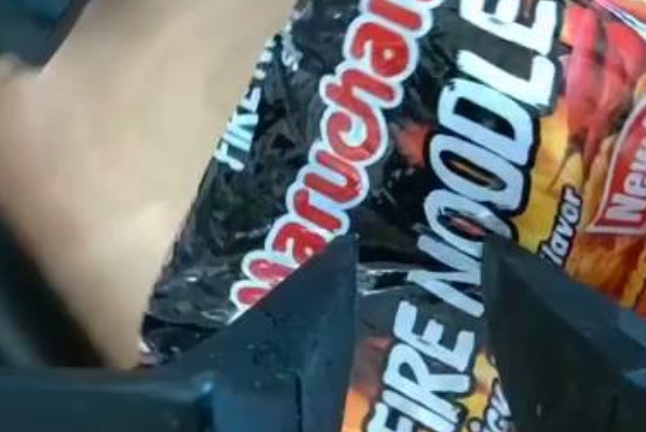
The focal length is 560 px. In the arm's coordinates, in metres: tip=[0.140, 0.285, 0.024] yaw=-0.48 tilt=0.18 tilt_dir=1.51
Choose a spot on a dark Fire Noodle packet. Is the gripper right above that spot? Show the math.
Dark Fire Noodle packet: at (447, 138)
Spot straight below the gripper: (416, 253)
Error right in the picture ~ 0.006 m
Error up in the picture ~ 0.023 m
Picture right, in the arm's axes = (cos(yaw), sin(yaw)) = (cos(-0.48), sin(-0.48)) = (0.887, -0.462)
Picture up, in the arm's axes = (-sin(yaw), cos(yaw)) = (0.462, 0.887)
Move = error right * picture right + error up * picture up = 0.006 * (0.887, -0.462) + 0.023 * (0.462, 0.887) = (0.016, 0.018) m
New position = tip + move = (0.140, 0.285) + (0.016, 0.018) = (0.156, 0.303) m
Length of the move = sqrt(0.016**2 + 0.018**2) = 0.024 m
Lined up (within 0.02 m)? 0.024 >= 0.02, so no
